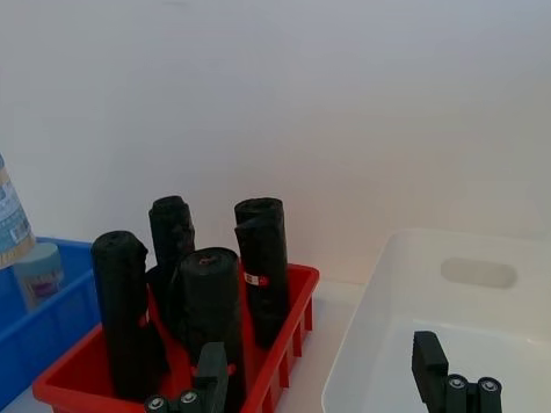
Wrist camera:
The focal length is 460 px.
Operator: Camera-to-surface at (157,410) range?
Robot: 5.6 inches.
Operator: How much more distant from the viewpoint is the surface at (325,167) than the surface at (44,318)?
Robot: 3.8 inches.
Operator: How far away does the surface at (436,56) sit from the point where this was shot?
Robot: 18.5 inches.
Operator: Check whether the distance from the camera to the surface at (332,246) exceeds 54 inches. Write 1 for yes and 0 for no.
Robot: 0
